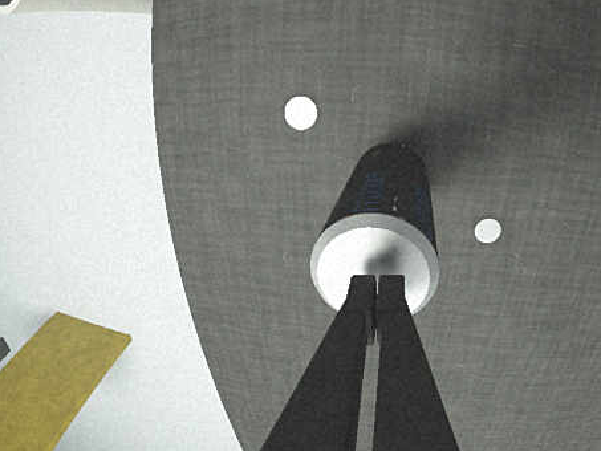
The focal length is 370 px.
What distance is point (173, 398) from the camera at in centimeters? 174.0 centimetres
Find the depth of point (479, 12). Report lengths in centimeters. 19.3 centimetres
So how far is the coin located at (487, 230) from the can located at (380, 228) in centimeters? 16.2 centimetres
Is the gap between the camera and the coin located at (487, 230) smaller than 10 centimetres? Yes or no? No
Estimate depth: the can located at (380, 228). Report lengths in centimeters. 13.3 centimetres
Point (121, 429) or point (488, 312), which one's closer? Point (488, 312)
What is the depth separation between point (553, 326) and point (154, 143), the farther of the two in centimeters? 84.0 centimetres
